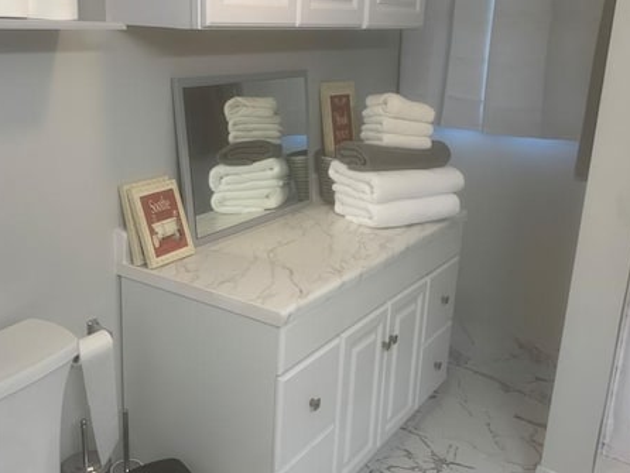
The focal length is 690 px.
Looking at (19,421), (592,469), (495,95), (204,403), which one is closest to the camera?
(19,421)

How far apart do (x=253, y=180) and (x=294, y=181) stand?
0.75ft

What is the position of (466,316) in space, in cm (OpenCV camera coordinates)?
(68, 36, 310)

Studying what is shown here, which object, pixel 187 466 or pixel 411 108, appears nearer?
pixel 187 466

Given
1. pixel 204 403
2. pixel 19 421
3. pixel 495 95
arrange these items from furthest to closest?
1. pixel 495 95
2. pixel 204 403
3. pixel 19 421

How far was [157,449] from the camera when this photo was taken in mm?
1862

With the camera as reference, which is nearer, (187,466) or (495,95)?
(187,466)

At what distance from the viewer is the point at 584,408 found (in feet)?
6.86

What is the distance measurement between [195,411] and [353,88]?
1398mm

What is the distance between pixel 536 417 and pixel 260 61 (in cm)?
168

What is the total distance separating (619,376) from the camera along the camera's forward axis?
2032 mm

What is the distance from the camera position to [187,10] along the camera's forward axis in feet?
4.94

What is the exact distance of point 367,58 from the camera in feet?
8.92

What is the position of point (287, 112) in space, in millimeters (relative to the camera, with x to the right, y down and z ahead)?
(-91, -410, 2253)

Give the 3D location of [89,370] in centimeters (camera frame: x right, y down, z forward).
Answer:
(-52, 31, 157)

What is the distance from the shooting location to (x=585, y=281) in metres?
2.00

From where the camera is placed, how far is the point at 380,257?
6.26 ft

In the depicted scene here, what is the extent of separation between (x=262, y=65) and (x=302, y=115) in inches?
9.7

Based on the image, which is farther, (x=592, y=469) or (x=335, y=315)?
(x=592, y=469)

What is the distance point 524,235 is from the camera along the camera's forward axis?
2863mm

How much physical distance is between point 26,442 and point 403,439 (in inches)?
55.9

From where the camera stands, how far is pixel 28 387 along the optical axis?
4.52ft

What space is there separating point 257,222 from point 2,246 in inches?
32.5
